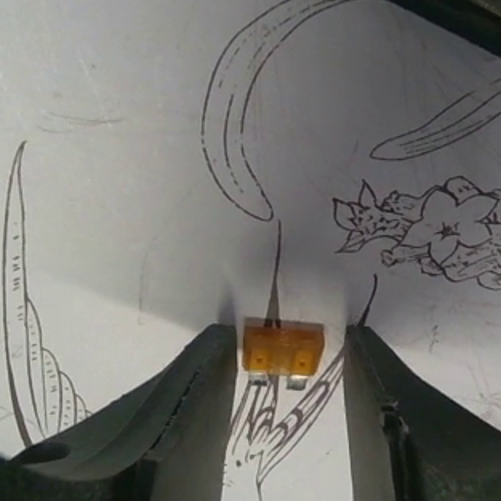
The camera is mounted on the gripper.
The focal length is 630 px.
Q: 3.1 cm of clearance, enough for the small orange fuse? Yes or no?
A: yes
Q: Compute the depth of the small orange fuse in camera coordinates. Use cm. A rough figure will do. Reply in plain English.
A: It's about 15 cm away.
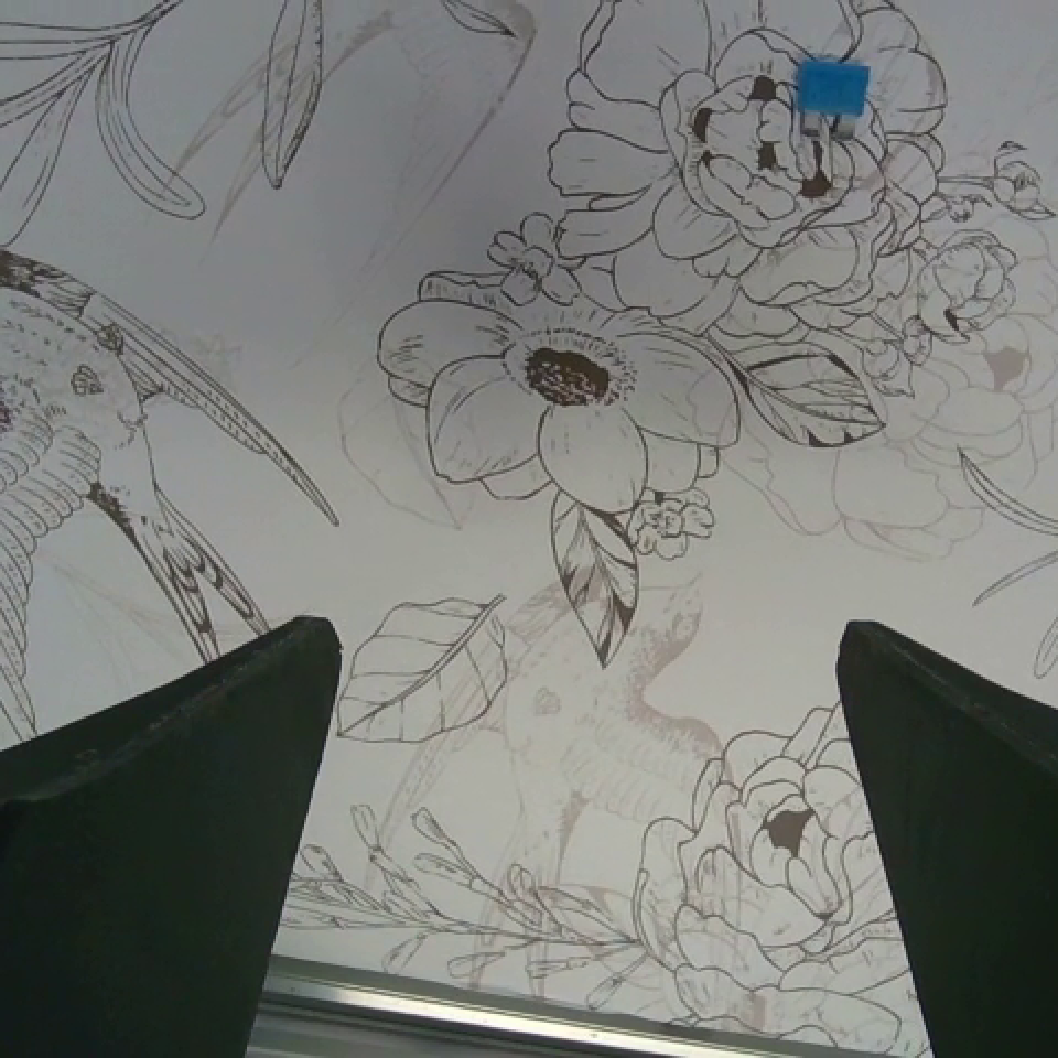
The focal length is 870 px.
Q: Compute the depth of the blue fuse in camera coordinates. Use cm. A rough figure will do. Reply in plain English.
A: It's about 23 cm away.
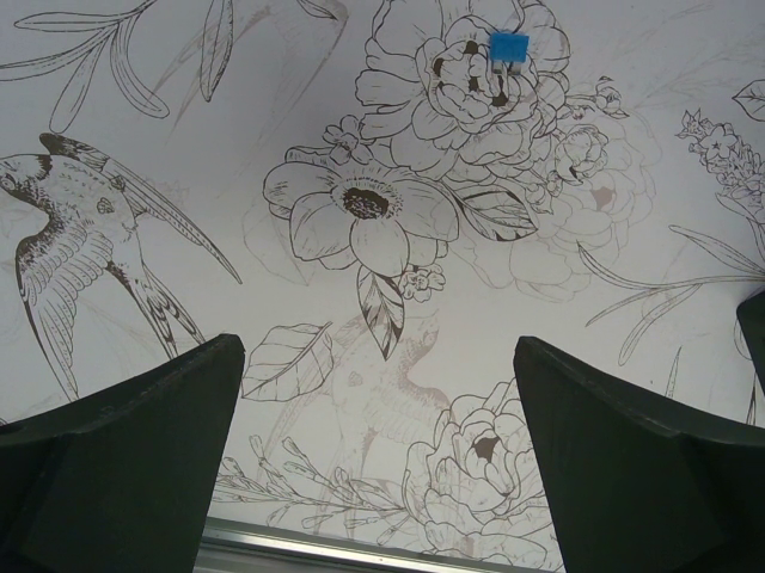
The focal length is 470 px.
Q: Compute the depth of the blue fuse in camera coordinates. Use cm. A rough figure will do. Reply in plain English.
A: It's about 23 cm away.
